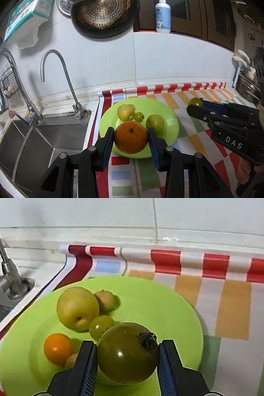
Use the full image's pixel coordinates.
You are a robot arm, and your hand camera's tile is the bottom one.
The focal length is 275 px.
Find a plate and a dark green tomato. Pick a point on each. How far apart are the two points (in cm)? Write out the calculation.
Plate: pixel (177, 320), depth ≈ 29.3 cm
Dark green tomato: pixel (128, 358), depth ≈ 10.6 cm
Difference across the image ≈ 5.6 cm
Depth difference = 29.3 − 10.6 = 18.7 cm
Straight-line distance = √(difference across the image² + depth difference²) = √(5.6² + 18.7²) = 19.5 cm
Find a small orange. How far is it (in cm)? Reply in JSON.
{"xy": [58, 349], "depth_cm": 25.8}
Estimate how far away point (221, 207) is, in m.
0.34
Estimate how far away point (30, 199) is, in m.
0.44
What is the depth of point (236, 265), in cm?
34.1
